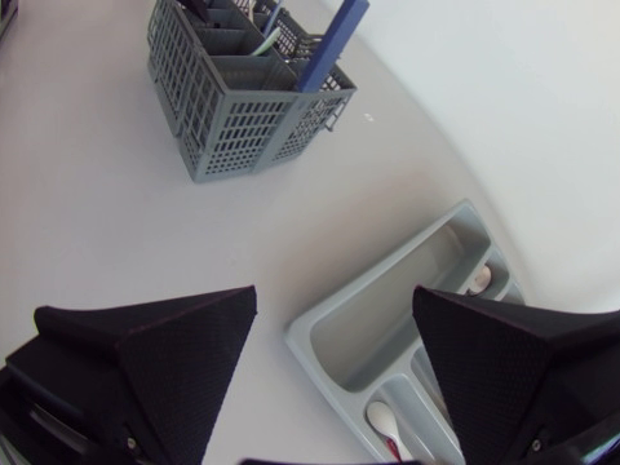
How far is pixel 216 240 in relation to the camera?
25.6cm

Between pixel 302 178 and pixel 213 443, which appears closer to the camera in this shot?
pixel 213 443

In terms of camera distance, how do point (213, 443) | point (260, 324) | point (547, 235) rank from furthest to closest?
1. point (547, 235)
2. point (260, 324)
3. point (213, 443)

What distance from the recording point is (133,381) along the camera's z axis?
1.73 inches

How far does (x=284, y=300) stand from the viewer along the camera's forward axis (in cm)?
26.2

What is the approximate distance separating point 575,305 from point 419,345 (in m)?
0.617

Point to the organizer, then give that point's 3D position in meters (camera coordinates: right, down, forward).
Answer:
(363, 339), at (0.052, 0.107, 0.278)

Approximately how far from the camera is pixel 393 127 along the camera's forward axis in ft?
1.715

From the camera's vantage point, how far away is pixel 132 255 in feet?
0.693

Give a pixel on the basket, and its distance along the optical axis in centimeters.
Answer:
[240, 96], 18.5 centimeters

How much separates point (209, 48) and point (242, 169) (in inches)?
5.12

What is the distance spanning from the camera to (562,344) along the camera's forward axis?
0.035m

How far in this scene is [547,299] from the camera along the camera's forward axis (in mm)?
560

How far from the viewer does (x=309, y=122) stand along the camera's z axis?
0.274 metres

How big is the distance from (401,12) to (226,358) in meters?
0.859

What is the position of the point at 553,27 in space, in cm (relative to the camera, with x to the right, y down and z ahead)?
(51.9, -44.5, 34.8)

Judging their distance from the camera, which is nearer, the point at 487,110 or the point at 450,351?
the point at 450,351

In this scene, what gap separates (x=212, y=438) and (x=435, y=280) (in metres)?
0.330

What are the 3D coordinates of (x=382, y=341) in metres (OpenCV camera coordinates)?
(0.074, 0.114, 0.284)
